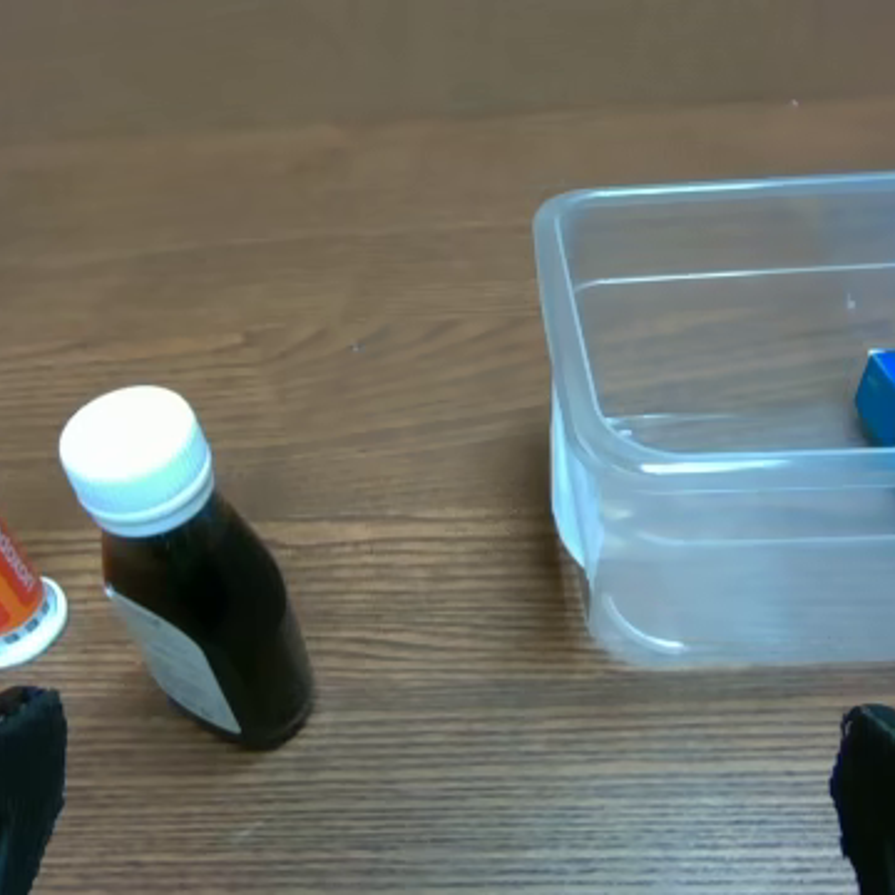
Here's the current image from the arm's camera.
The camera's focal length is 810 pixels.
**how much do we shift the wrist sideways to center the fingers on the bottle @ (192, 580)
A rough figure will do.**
Left 6 centimeters.

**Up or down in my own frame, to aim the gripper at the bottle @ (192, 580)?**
Down.

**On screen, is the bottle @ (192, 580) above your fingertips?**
Yes.

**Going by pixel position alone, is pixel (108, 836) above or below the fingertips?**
Below.

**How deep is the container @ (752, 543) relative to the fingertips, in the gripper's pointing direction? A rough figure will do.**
10 centimeters.

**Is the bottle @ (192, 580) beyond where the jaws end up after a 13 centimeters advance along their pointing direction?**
No.

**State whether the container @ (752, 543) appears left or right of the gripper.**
Right.

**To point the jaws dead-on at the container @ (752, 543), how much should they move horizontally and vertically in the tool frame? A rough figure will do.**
Right 8 centimeters, down 4 centimeters.

